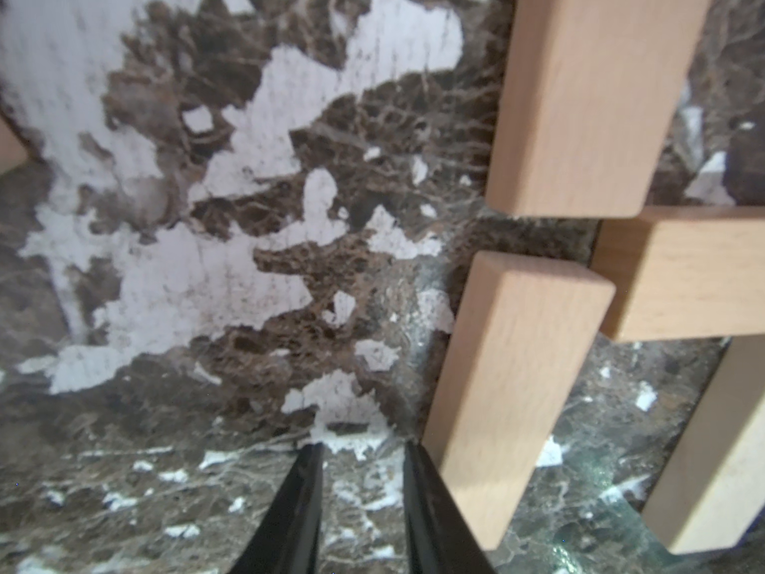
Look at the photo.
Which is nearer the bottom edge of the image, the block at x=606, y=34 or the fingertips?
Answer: The fingertips are closer to the bottom edge than the block at x=606, y=34.
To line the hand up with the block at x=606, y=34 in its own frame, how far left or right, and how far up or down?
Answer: It's 4.1cm right and 9.7cm up.
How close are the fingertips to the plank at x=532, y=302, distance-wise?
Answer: The fingertips are 6.2cm from the plank at x=532, y=302.
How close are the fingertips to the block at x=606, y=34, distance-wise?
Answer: The fingertips are 10.5cm from the block at x=606, y=34.
